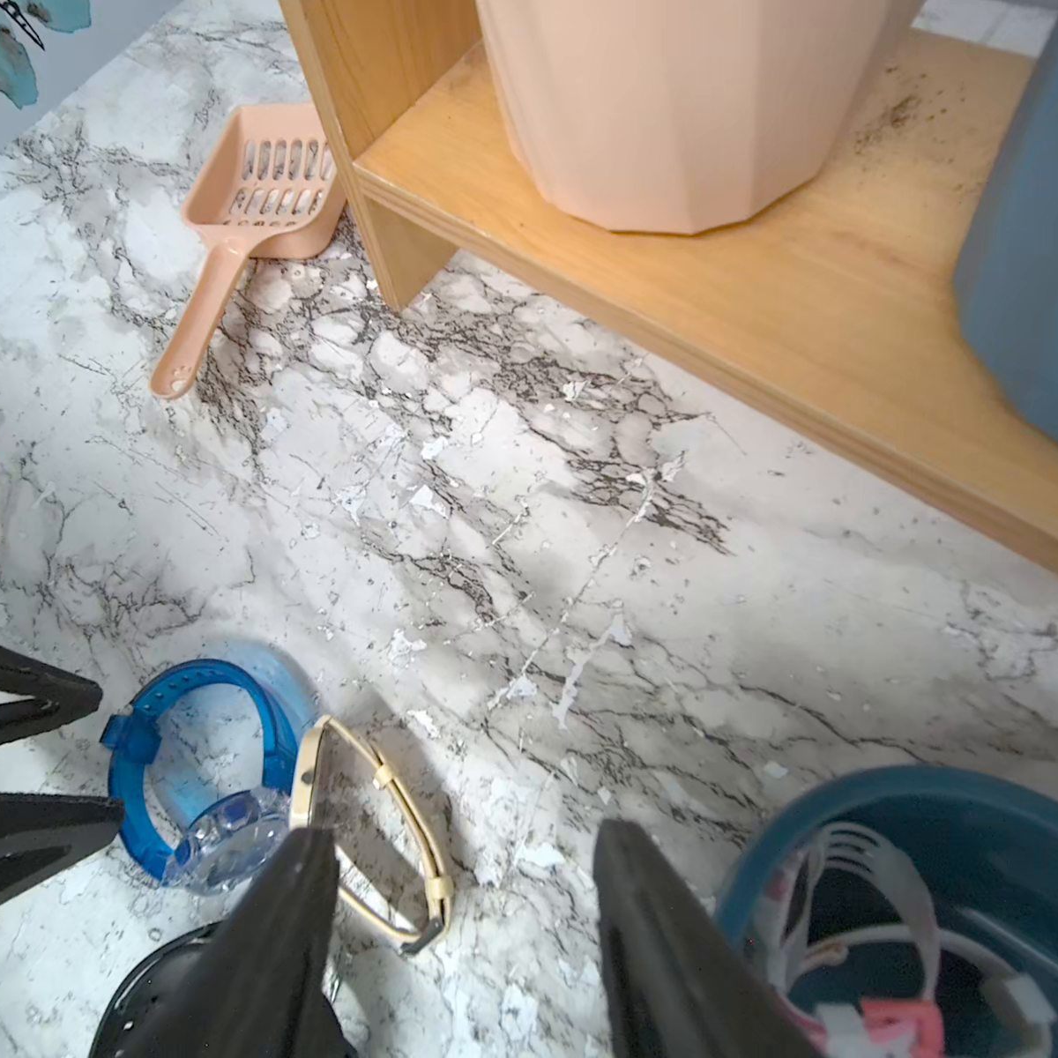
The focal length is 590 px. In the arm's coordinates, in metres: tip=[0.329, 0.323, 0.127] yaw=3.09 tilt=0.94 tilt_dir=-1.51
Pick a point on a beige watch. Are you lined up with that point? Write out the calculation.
Beige watch: pixel (433, 861)
Going straight down, the gripper lands at: (504, 855)
Gap right in the picture: about -0.022 m
Gap up in the picture: about -0.001 m
Picture right, in the arm's axes = (cos(yaw), sin(yaw)) = (cos(3.09), sin(3.09)) = (-0.999, 0.052)
Picture up, in the arm's axes = (-sin(yaw), cos(yaw)) = (-0.052, -0.999)
Move = gap right * picture right + gap up * picture up = -0.022 * (-0.999, 0.052) + (-0.001) * (-0.052, -0.999) = (0.022, 0.000) m
Goal = tip + move = (0.329, 0.323) + (0.022, 0.000) = (0.351, 0.323) m
Distance to move = sqrt(0.022^2 + 0.000^2) = 0.022 m
Lined up (within 0.02 m)? 0.022 >= 0.02, so no
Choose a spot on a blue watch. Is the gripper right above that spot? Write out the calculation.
Blue watch: pixel (233, 835)
Going straight down, the gripper lands at: (504, 855)
Gap right in the picture: about -0.082 m
Gap up in the picture: about 0.005 m
Picture right, in the arm's axes = (cos(yaw), sin(yaw)) = (cos(3.09), sin(3.09)) = (-0.999, 0.052)
Picture up, in the arm's axes = (-sin(yaw), cos(yaw)) = (-0.052, -0.999)
Move = gap right * picture right + gap up * picture up = -0.082 * (-0.999, 0.052) + 0.005 * (-0.052, -0.999) = (0.082, -0.009) m
Goal = tip + move = (0.329, 0.323) + (0.082, -0.009) = (0.411, 0.314) m
Distance to move = sqrt(0.082^2 + (-0.009)^2) = 0.082 m
Lined up (within 0.02 m)? 0.082 >= 0.02, so no
